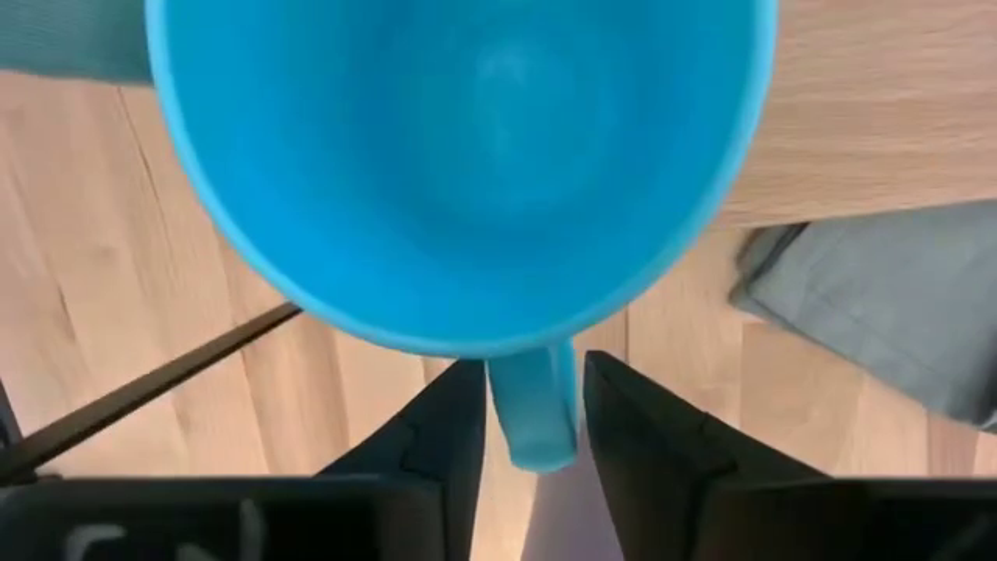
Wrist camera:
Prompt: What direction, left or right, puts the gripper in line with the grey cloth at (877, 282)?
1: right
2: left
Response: 1

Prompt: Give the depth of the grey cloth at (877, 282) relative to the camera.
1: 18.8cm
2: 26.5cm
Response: 1

